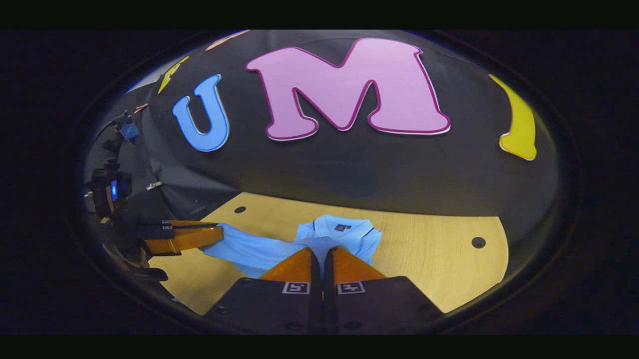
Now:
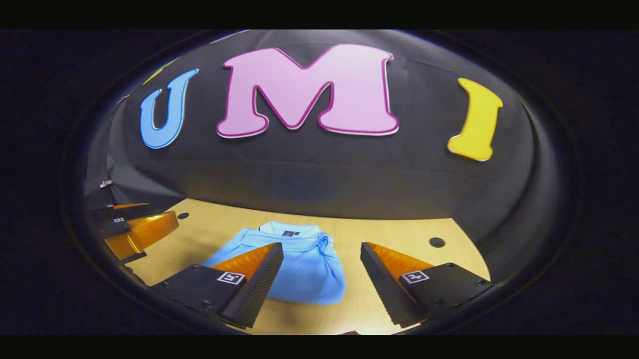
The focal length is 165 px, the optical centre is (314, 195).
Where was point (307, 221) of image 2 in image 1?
[360, 215]
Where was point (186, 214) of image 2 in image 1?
[243, 208]
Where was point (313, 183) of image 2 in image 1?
[368, 180]
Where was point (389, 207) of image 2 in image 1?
[440, 204]
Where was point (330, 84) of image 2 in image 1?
[372, 82]
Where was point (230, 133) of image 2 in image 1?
[281, 137]
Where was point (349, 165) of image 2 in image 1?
[402, 164]
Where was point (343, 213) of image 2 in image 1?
[396, 207]
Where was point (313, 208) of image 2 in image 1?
[368, 202]
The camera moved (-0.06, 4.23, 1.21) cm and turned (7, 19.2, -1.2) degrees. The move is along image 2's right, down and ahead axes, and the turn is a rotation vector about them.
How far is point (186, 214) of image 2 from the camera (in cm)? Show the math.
In image 1: (243, 208)
Lens distortion: too large to triangulate
Depth by eye ~ 53.3 cm
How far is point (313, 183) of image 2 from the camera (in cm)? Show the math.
In image 1: (368, 180)
Lens distortion: small
Without the rotation = (368, 180) rotated by (-7, -19.2, 1.2) degrees = (311, 201)
Parallax in y = 201 - 183 = 18 px
Pixels from centre = 201 - 195 = 6 px
Depth = (focal length * move down - pixels from centre * move ahead) / parallax = (165 * 4.23 - 6 * 1.21) / 18 = (697.95 - 7.26) / 18 = 690.69 / 18 = 38.4 cm
